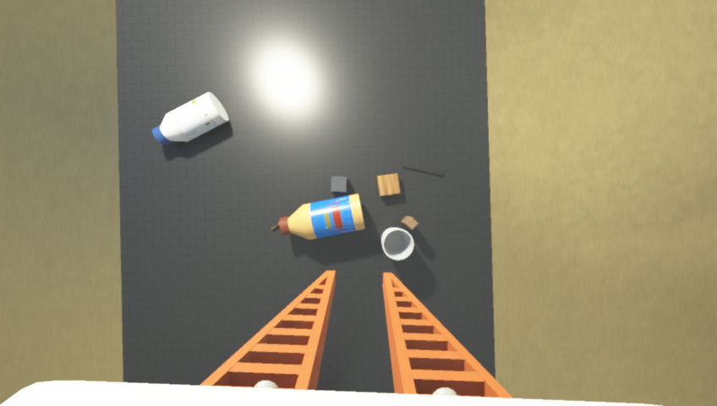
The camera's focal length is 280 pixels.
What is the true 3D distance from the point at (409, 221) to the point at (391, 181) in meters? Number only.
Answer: 0.077
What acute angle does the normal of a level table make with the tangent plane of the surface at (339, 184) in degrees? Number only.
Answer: 90
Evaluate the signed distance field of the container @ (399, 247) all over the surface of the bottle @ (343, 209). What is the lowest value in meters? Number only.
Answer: 0.031
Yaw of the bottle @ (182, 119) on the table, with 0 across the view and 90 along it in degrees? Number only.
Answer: 27
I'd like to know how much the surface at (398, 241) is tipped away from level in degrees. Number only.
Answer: 1
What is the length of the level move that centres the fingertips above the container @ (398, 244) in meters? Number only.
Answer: 0.064
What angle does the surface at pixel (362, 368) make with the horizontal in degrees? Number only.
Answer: 0
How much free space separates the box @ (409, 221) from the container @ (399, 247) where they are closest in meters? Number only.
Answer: 0.008
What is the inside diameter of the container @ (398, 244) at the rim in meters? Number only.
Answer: 0.043
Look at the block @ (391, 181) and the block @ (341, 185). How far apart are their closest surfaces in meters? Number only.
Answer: 0.051
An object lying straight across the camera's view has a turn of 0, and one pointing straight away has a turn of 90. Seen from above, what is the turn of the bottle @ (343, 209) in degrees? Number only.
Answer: 11
